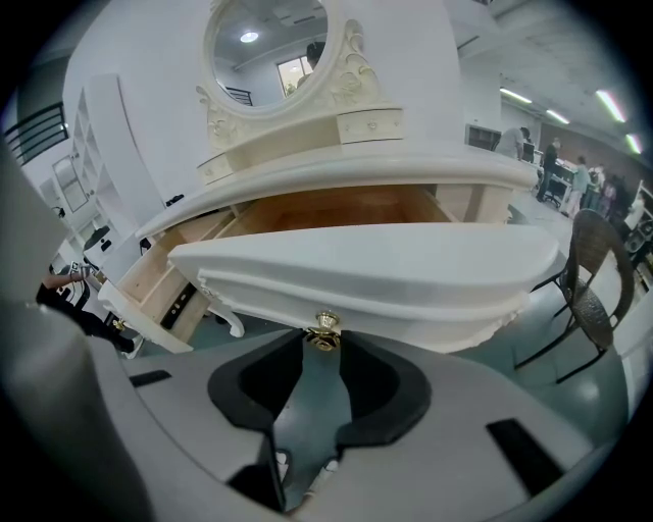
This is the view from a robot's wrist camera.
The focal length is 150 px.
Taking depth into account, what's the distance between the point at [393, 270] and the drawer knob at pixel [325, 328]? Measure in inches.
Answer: Around 2.7 inches
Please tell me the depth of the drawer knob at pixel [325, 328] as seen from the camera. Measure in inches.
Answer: Around 4.6 inches
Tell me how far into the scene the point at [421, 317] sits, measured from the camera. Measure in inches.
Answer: Around 3.9 inches
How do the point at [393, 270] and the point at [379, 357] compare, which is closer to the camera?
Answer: The point at [379, 357]
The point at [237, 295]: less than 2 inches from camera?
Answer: No
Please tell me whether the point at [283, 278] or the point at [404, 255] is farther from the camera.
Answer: The point at [283, 278]
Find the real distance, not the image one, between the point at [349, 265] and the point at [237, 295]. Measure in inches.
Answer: Around 4.9 inches
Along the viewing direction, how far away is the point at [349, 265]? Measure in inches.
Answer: Around 3.9 inches
